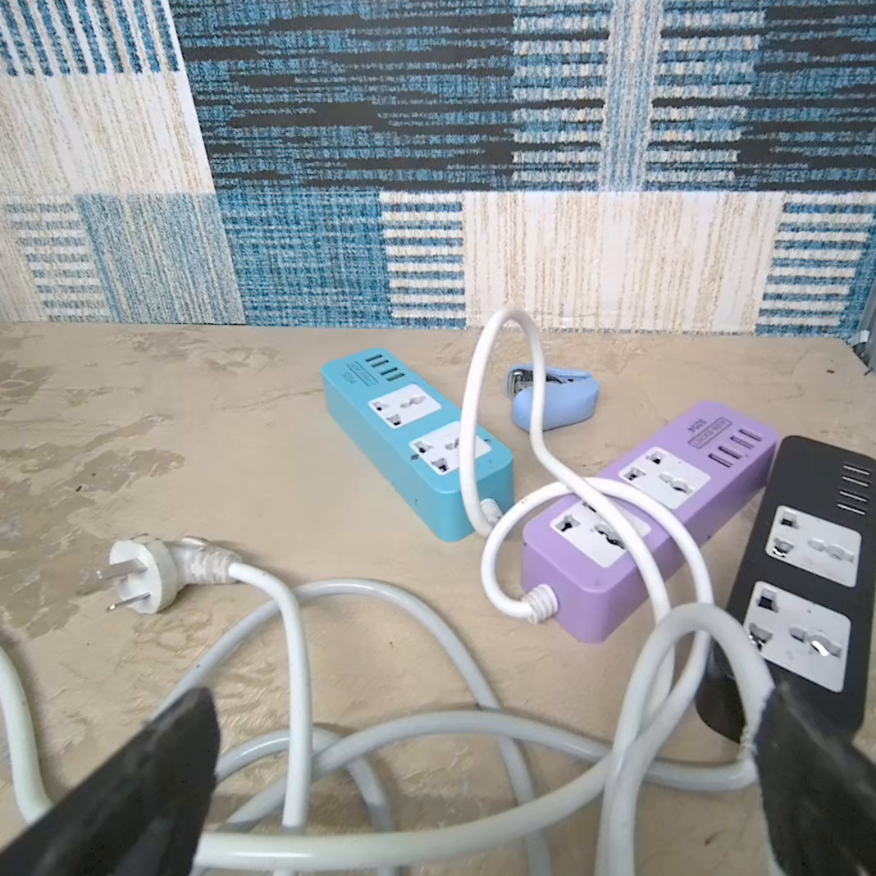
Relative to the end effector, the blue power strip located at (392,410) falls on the left.
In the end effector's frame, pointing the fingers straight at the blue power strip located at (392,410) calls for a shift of 6.1 cm left and 6.0 cm down.
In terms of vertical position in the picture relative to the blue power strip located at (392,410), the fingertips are further down.
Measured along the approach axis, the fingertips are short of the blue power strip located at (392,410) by 23.7 cm.
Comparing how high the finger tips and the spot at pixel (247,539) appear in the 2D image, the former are lower.
